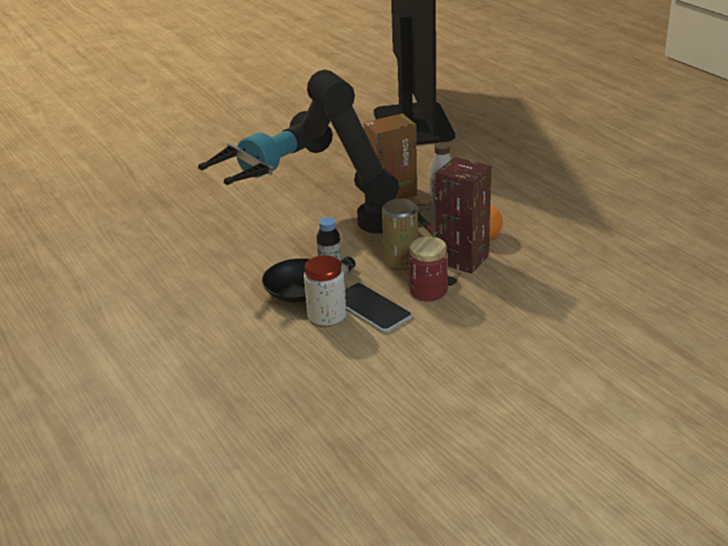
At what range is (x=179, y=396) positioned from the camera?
5.254ft

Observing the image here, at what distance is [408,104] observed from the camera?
7.692 ft

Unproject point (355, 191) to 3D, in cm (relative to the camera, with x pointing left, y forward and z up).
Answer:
(1.9, 214.3, 17.6)

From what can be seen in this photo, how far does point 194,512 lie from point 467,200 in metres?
0.738

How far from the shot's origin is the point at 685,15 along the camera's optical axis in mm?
2575

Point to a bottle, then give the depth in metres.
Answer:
(328, 238), 1.840 metres

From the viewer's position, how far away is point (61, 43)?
2.998 meters

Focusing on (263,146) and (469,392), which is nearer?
(469,392)

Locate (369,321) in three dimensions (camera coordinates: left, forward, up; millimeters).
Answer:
(-9, 1735, -85)

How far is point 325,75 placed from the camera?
71.14 inches

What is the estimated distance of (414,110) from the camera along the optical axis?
2.453 metres

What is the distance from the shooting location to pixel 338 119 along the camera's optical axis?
183.6cm

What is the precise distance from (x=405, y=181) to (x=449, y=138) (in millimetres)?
289

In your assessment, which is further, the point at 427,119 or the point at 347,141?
the point at 427,119

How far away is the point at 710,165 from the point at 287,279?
38.80 inches

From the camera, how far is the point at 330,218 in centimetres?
184.9

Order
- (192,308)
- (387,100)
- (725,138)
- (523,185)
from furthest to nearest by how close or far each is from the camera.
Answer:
1. (387,100)
2. (725,138)
3. (523,185)
4. (192,308)

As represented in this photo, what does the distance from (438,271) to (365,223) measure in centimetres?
28.3

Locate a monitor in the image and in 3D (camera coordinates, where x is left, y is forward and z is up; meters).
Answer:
(417,71), at (-0.120, 2.241, 0.456)
